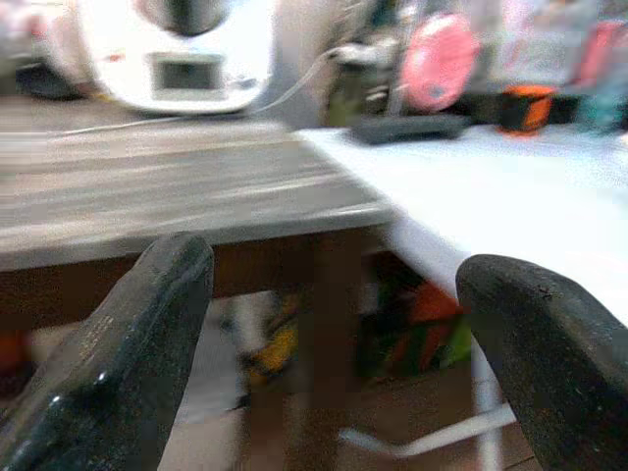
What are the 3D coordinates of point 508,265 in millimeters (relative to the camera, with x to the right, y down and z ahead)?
(44, 7, 90)

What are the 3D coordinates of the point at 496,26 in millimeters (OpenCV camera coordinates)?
(340, -391, 737)

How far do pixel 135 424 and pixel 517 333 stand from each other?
7.2 centimetres

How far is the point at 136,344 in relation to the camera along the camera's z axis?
61mm

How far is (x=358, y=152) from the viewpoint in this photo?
549 mm

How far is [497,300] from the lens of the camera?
87mm

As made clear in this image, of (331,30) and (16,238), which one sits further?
(331,30)

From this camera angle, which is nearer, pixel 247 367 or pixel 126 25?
pixel 126 25

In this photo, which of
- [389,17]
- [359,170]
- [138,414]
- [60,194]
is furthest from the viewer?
[389,17]

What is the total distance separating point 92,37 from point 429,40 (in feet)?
1.80

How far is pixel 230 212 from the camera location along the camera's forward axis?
35.0 centimetres

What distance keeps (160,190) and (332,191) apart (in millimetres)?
170

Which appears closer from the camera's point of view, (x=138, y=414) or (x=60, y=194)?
(x=138, y=414)

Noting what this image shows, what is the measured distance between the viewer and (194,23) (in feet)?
2.16

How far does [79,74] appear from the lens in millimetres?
791

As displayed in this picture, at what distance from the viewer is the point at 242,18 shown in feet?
2.31

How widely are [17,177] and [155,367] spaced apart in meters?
0.47

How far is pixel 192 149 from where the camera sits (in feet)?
1.72

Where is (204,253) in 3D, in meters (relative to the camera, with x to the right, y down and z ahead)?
(-0.026, 0.005, 0.093)

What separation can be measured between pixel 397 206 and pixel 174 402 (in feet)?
1.07

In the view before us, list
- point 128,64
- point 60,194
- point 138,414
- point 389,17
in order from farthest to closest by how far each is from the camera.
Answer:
1. point 389,17
2. point 128,64
3. point 60,194
4. point 138,414

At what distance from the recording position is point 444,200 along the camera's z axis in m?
0.39

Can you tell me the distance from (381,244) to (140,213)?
22.6 centimetres
